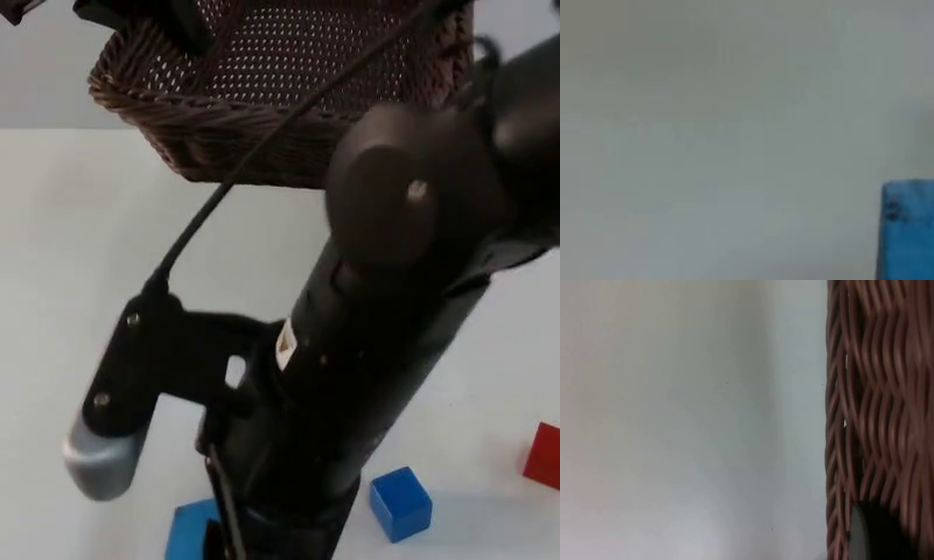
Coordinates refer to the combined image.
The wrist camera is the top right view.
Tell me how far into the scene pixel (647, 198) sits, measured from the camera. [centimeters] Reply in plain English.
Approximately 19.1 centimeters.
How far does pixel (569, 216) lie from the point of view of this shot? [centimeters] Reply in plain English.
The depth is 19.2 centimeters.
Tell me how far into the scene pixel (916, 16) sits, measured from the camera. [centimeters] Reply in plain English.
18.9 centimeters or so.
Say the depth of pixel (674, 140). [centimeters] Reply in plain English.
That's 19.1 centimeters.
